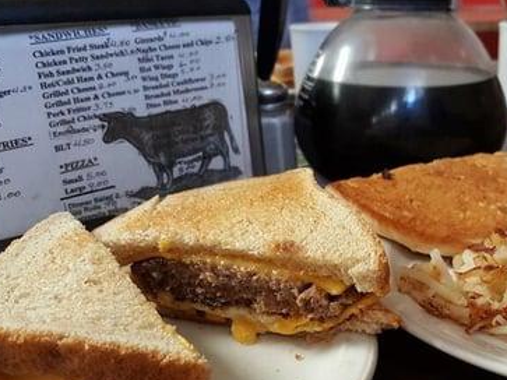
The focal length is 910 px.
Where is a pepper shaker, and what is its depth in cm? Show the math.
Position in the image: (277, 127)
Endpoints: (270, 81), (282, 171)
Size in the image = sqrt((282 - 270)^2 + (171 - 81)^2) = 91 px
Real size: about 6.5 cm
Depth = focal length * real size / size in the image = 910 * 6.5 / 91 = 65.0 cm
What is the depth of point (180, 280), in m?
0.49
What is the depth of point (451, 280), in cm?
49.3
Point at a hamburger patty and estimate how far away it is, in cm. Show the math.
Position in the image: (238, 288)
Endpoints: (131, 271), (358, 299)
Size in the image = sqrt((358 - 131)^2 + (299 - 271)^2) = 229 px
Real size: about 12.2 cm
Depth = focal length * real size / size in the image = 910 * 12.2 / 229 = 48.5 cm
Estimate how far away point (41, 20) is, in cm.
50.7
